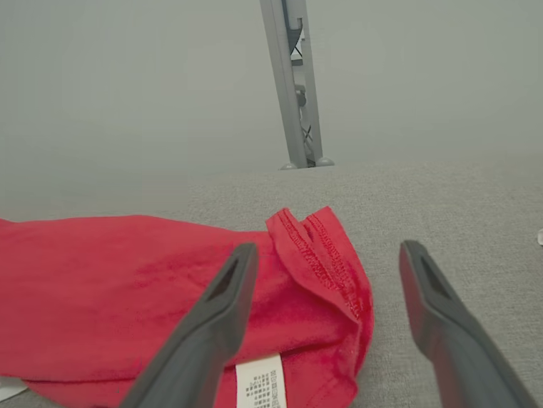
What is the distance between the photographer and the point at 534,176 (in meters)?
0.334

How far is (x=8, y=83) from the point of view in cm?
73.3

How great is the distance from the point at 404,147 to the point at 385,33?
0.220m

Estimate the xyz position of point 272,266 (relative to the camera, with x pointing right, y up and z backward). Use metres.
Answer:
(0.000, -0.038, -0.210)

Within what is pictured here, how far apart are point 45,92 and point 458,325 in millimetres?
843

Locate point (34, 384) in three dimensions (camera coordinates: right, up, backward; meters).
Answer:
(-0.133, -0.102, -0.210)

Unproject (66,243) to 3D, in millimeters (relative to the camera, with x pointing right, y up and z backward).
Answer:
(-156, -31, -292)

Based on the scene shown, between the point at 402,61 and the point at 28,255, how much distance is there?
0.612m

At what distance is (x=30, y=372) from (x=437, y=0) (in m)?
0.694

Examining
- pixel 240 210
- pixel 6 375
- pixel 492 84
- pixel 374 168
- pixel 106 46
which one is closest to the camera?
pixel 6 375

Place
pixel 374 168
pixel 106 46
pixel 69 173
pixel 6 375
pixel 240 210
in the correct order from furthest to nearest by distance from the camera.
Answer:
1. pixel 69 173
2. pixel 106 46
3. pixel 374 168
4. pixel 240 210
5. pixel 6 375

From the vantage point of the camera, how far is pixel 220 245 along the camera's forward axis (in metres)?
0.239

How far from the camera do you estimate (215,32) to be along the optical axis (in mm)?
642

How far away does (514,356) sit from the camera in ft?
0.570

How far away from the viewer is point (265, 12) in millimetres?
617

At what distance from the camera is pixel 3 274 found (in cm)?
27.0

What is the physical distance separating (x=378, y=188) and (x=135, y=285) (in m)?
0.243

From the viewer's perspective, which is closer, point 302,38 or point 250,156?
point 302,38

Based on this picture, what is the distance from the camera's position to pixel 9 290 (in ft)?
0.847

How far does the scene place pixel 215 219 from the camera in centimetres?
35.4

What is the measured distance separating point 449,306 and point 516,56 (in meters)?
0.704

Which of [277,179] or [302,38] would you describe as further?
[302,38]

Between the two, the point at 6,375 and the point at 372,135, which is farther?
the point at 372,135
